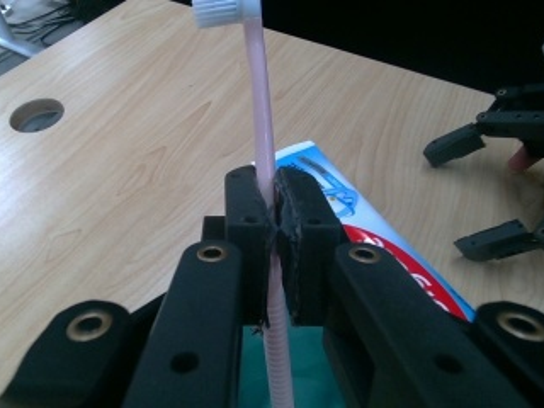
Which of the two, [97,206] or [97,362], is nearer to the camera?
[97,362]

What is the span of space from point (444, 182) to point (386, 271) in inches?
10.45

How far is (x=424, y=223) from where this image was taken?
0.931 feet

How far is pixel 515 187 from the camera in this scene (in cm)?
31.1

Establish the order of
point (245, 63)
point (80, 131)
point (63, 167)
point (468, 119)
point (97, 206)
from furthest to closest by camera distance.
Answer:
1. point (245, 63)
2. point (468, 119)
3. point (80, 131)
4. point (63, 167)
5. point (97, 206)

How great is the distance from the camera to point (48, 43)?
1.414 m

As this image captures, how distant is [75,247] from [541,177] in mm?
370

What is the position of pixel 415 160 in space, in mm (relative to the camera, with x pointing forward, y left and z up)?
(322, -121, 37)

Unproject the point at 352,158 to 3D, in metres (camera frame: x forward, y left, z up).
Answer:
(0.319, -0.067, 0.038)

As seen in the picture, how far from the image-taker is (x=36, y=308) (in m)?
0.222

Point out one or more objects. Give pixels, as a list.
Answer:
- toothbrush [260, 109]

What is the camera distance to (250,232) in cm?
8.2

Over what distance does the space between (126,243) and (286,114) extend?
0.613 ft

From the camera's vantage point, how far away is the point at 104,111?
1.112 feet

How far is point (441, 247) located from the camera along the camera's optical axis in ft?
0.892

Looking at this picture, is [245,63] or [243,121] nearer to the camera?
[243,121]

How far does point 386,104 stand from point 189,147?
0.195 m

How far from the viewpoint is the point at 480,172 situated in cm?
31.9
